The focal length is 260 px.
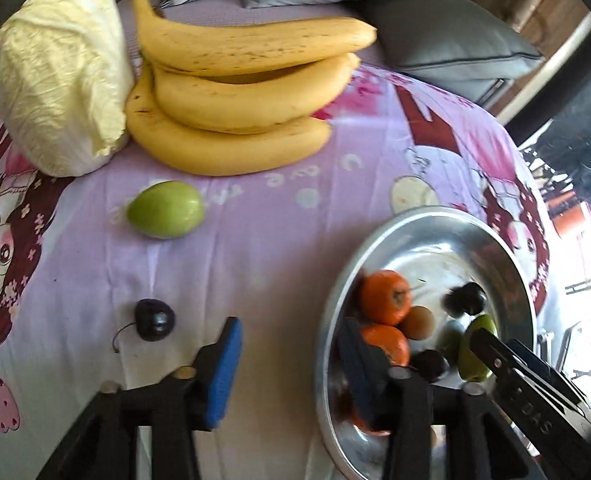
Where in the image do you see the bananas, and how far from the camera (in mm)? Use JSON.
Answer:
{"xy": [239, 93], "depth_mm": 151}

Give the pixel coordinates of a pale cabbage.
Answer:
(57,76)

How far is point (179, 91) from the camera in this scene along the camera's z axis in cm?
13.9

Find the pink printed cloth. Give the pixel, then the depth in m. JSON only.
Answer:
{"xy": [269, 229], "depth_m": 0.183}

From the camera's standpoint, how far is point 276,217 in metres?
0.188

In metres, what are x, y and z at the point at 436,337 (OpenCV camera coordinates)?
(0.116, 0.078, 0.180)

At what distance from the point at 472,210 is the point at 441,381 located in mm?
173

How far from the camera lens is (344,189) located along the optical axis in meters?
0.205

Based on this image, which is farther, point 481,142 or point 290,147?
point 481,142

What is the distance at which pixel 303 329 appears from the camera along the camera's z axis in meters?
0.163

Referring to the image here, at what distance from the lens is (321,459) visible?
13.0cm

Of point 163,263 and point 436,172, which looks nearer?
point 163,263

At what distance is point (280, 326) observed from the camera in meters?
0.162

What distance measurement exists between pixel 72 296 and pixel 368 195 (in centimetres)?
24.8

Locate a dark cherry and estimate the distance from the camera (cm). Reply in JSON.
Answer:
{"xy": [154, 319], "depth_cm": 13.6}

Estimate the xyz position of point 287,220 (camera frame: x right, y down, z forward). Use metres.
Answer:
(-0.006, -0.014, 0.188)

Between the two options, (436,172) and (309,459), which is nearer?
(309,459)

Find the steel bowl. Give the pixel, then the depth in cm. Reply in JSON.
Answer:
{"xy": [499, 245], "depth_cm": 18.6}

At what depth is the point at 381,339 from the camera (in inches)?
5.62

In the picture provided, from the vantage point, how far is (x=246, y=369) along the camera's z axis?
0.148 meters

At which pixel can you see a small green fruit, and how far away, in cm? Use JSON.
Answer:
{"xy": [165, 208], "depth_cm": 14.8}

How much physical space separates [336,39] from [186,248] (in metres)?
0.186

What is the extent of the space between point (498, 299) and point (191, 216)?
11.05 inches
